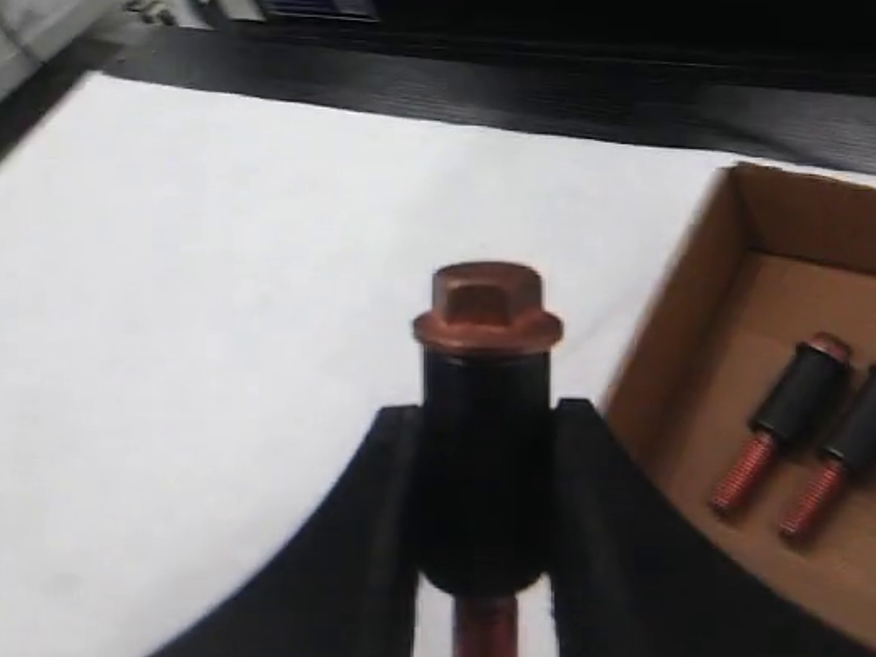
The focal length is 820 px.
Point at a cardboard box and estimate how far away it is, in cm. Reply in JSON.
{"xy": [788, 257], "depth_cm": 42.8}
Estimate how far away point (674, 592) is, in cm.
7.6
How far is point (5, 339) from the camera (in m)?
0.629
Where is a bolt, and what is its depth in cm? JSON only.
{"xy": [811, 382], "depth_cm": 35.2}
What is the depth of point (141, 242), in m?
0.671
